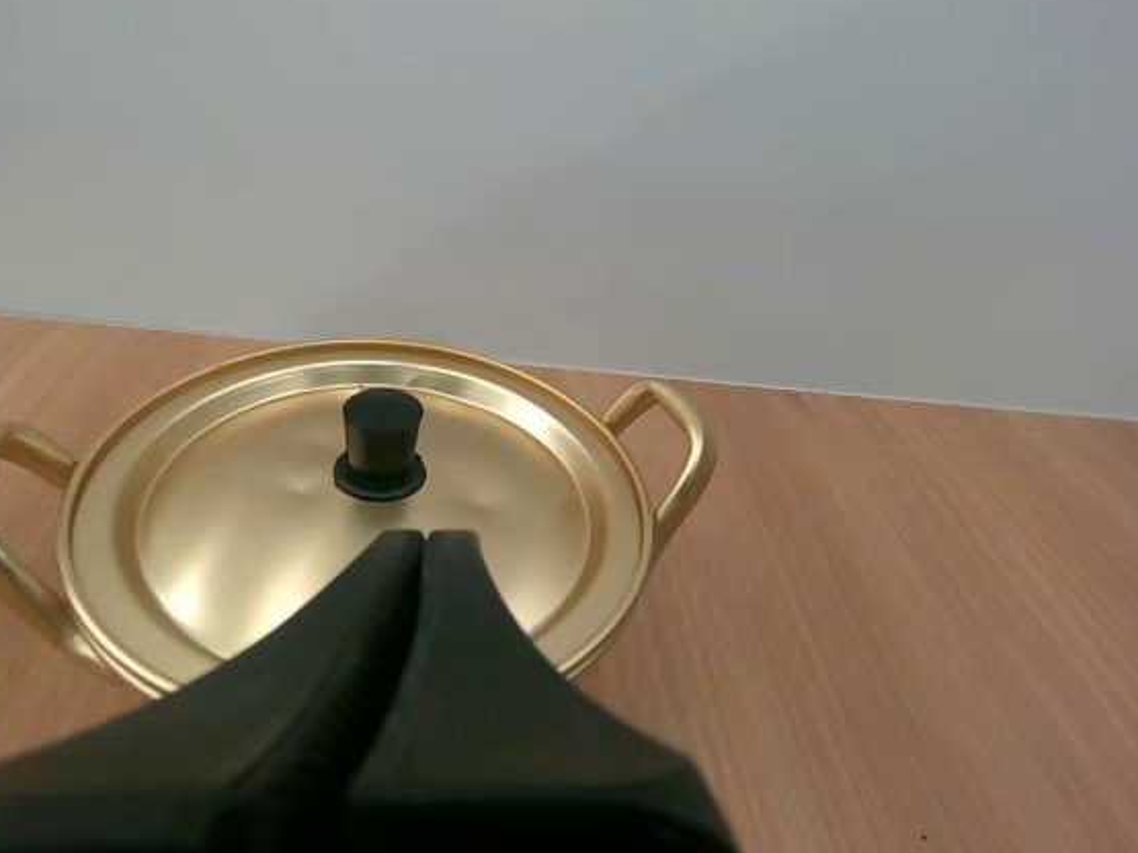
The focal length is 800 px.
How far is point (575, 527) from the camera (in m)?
0.232
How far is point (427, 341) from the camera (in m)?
0.440
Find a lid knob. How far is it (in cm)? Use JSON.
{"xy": [380, 470], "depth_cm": 21.9}
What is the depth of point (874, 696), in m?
0.280
